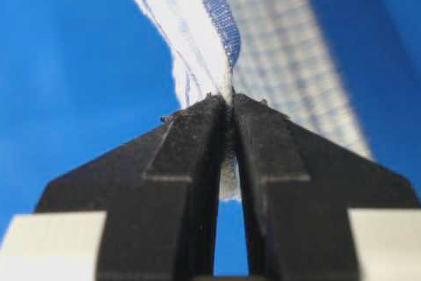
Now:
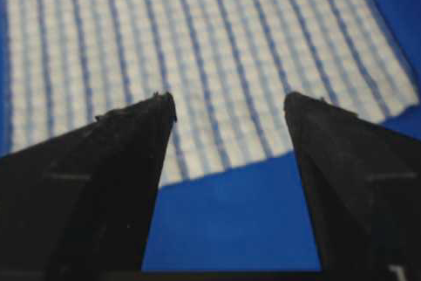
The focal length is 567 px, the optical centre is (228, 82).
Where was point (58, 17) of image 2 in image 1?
out of view
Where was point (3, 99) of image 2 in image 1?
out of view
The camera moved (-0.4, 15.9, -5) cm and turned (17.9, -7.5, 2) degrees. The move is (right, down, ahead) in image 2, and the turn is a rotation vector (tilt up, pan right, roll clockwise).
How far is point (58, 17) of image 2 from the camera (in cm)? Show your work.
Same point in image 1: out of view, so can't triangulate
Depth by eye ≈ 42.2 cm
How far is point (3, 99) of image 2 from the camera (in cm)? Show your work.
Same point in image 1: out of view, so can't triangulate
Depth by eye ≈ 38.3 cm
